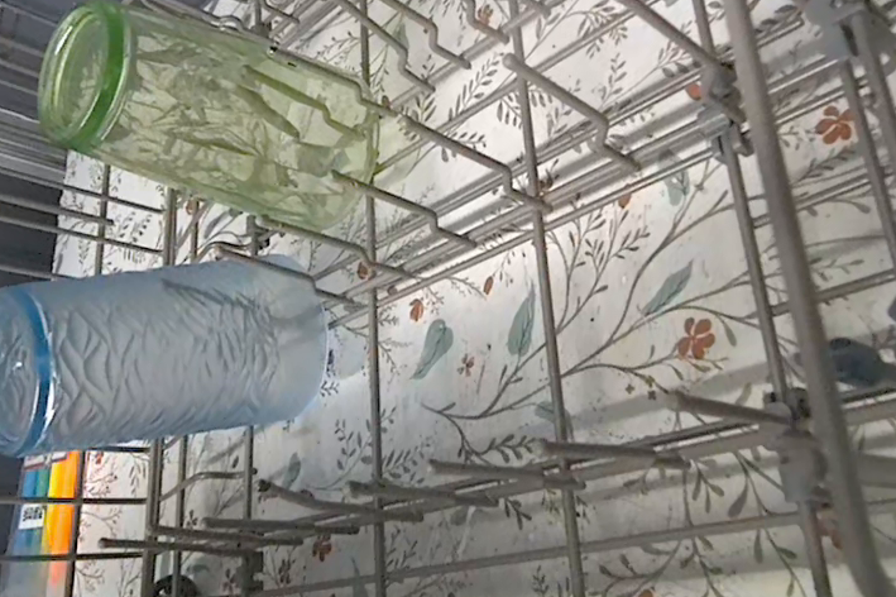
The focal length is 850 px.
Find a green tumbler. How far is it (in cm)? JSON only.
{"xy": [172, 98], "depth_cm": 35.4}
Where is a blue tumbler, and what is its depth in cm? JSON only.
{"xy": [113, 361], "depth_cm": 35.5}
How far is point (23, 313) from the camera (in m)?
0.347
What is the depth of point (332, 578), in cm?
44.3
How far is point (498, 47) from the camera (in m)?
0.453
